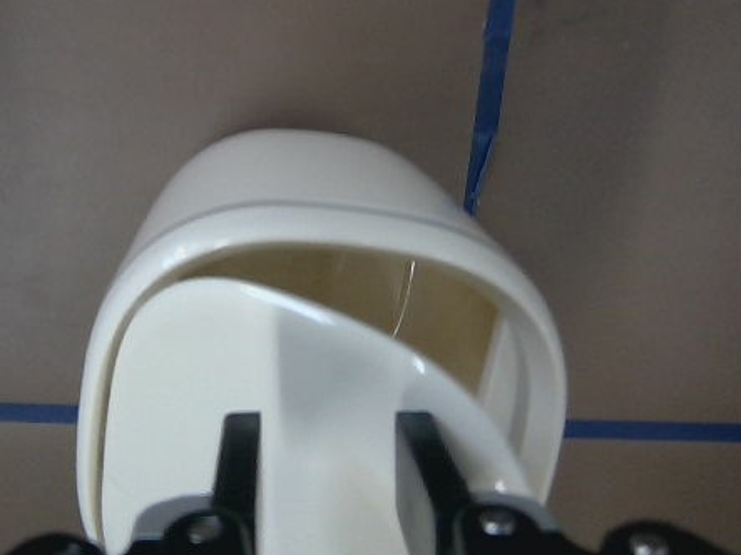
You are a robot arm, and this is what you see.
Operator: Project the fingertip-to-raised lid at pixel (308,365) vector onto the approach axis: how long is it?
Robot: 0.5 inches
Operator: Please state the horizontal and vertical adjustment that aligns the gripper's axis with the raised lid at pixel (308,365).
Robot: Left by 0.2 inches; up by 0.6 inches
